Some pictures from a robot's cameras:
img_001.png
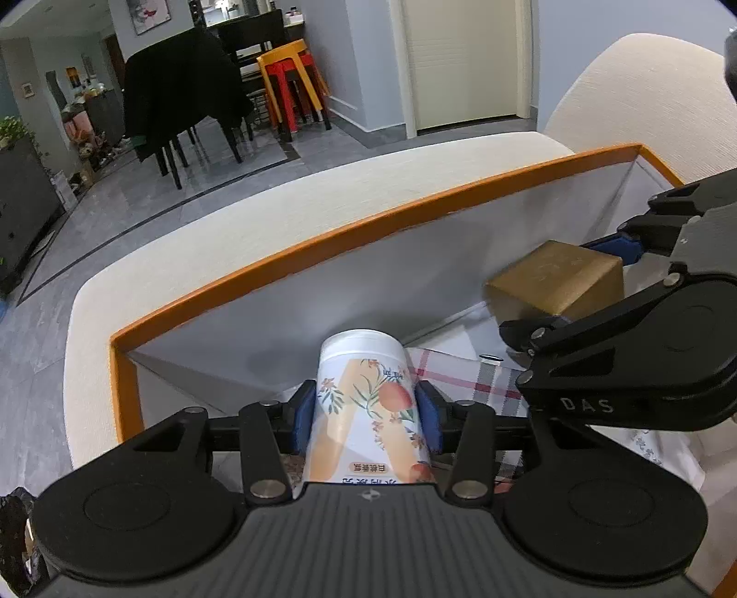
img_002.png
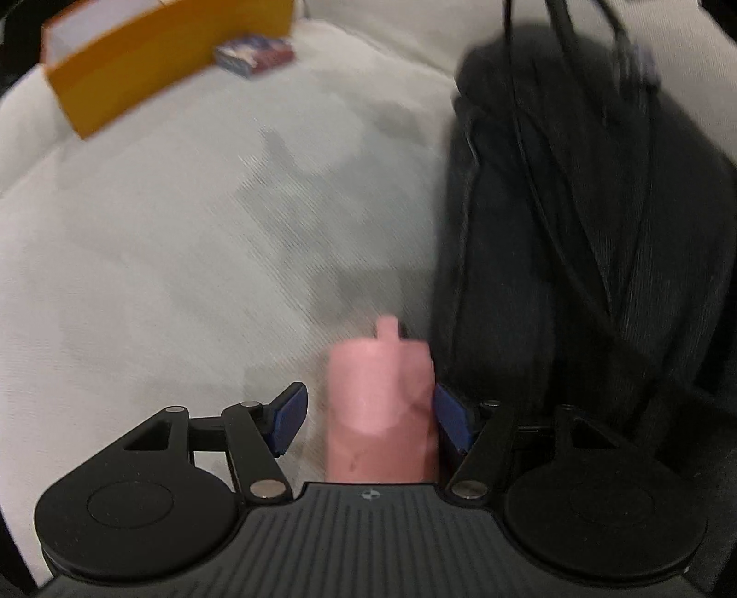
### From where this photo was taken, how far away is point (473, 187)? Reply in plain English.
The photo places point (473, 187) at a depth of 0.15 metres.

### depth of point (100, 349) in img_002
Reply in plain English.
Looking through the camera, point (100, 349) in img_002 is about 0.15 metres away.

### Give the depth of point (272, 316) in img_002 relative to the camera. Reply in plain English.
The estimated depth of point (272, 316) in img_002 from the camera is 0.17 metres.

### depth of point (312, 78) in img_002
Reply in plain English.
The scene depth at point (312, 78) in img_002 is 0.26 metres.

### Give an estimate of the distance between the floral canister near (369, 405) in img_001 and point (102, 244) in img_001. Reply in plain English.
Measured point to point, the floral canister near (369, 405) in img_001 and point (102, 244) in img_001 are 1.99 metres apart.

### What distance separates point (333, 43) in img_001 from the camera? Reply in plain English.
The camera is separated from point (333, 43) in img_001 by 1.34 metres.

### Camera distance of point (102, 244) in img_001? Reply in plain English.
The z-distance from the camera to point (102, 244) in img_001 is 1.42 metres.

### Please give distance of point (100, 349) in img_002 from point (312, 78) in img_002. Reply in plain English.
The distance from point (100, 349) in img_002 to point (312, 78) in img_002 is 0.28 metres.

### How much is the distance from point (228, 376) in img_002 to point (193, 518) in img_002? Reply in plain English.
The segment joining point (228, 376) in img_002 and point (193, 518) in img_002 has a length of 0.12 metres.

